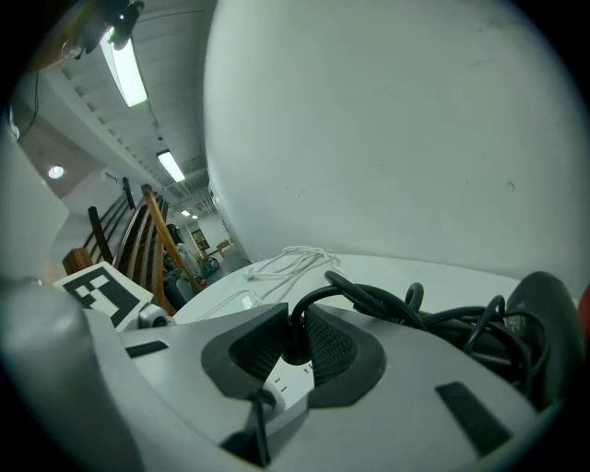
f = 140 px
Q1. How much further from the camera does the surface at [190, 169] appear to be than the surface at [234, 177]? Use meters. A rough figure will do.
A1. About 1.56 m

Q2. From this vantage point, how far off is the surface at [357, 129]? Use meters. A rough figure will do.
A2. About 0.19 m

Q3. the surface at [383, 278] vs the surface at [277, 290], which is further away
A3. The surface at [277, 290]

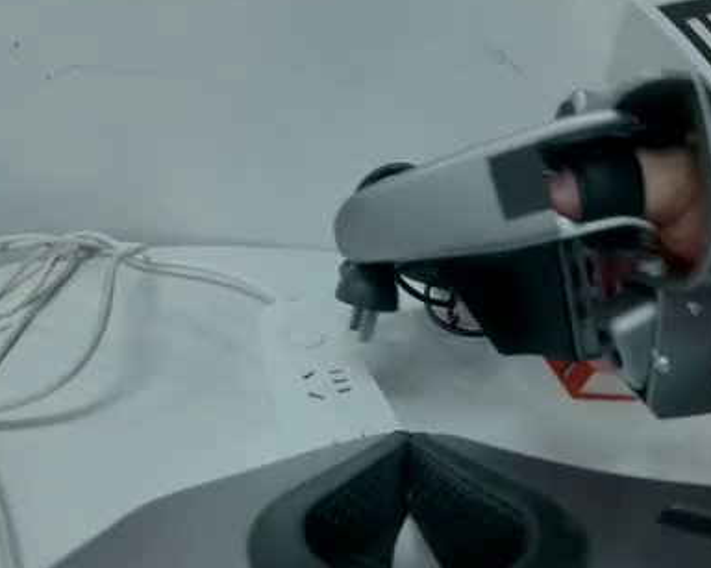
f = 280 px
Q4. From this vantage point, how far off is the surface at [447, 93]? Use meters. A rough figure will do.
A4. About 0.30 m

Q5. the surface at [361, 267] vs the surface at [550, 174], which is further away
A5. The surface at [361, 267]

